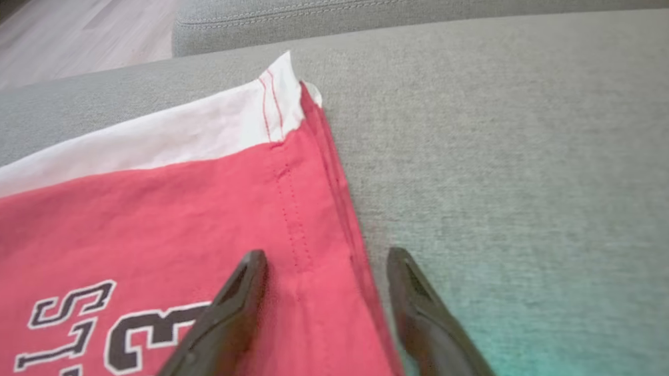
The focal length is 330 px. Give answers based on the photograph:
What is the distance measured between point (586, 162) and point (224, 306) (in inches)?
5.05

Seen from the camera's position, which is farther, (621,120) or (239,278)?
(621,120)

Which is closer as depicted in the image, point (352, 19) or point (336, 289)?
point (336, 289)

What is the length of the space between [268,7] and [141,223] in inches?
12.56

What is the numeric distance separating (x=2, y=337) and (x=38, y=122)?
167 millimetres

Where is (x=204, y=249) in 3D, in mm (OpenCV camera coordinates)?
(-42, 20, 104)

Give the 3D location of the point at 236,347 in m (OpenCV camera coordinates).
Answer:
(-0.024, 0.039, 0.075)

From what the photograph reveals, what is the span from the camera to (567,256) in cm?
9.6

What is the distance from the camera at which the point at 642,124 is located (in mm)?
128

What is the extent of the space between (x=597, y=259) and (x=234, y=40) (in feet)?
1.24

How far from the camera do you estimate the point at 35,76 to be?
121.8cm

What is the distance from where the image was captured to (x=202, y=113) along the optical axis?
138 millimetres

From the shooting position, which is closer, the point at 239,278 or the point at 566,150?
the point at 239,278

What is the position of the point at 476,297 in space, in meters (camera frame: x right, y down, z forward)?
(0.040, 0.031, 0.091)

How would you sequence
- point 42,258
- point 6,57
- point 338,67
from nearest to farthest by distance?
point 42,258, point 338,67, point 6,57

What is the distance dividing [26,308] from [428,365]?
120 mm

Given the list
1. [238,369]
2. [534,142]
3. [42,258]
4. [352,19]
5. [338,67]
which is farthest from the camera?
[352,19]

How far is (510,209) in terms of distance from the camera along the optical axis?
0.11 metres

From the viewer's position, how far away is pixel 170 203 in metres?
0.12

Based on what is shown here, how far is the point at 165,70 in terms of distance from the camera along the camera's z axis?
0.23m

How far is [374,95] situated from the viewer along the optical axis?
0.530 feet

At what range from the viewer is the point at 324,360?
3.03 inches

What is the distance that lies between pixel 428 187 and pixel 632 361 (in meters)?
0.07
